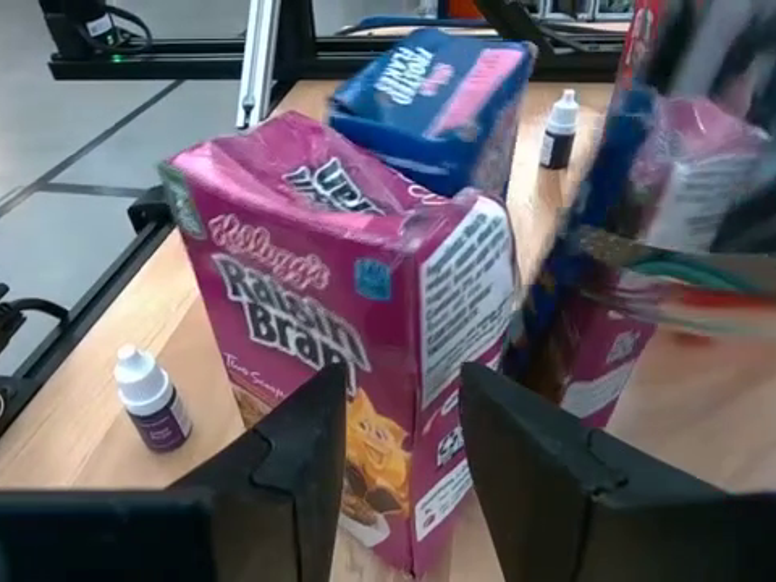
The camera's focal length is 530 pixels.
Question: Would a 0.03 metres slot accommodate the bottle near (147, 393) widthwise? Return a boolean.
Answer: True

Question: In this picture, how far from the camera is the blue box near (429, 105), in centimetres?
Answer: 13.8 centimetres

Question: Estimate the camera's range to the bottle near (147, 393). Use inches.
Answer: 7.2 inches

